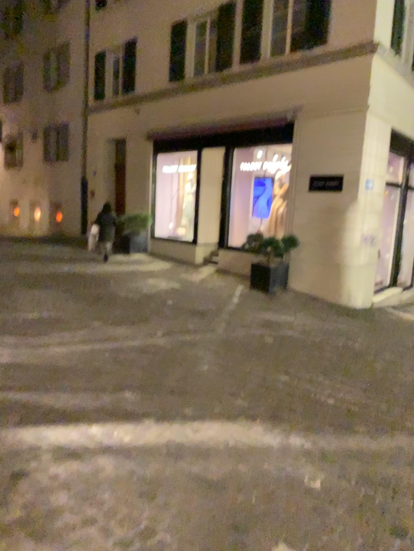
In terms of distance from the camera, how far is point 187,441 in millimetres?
2846

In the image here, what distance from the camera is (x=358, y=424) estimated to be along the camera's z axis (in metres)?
3.50

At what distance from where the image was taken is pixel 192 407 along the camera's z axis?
11.3 feet

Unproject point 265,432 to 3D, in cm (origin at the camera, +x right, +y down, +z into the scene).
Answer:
(40, 111, 312)

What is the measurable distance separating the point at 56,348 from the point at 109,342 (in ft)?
1.94

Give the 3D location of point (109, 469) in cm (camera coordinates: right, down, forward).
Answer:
(-51, 106, 242)

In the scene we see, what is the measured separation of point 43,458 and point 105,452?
1.10ft

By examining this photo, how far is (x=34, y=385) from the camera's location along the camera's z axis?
351cm

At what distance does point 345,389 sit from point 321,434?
4.13ft

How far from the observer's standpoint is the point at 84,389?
3521 millimetres

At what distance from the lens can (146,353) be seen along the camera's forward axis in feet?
15.2

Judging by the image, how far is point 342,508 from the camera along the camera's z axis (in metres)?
2.31

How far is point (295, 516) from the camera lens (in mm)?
2189

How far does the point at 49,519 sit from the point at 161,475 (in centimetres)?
62

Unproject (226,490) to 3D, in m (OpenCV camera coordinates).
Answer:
(0.10, 1.12, 2.33)

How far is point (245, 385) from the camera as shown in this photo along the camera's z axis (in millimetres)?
4109
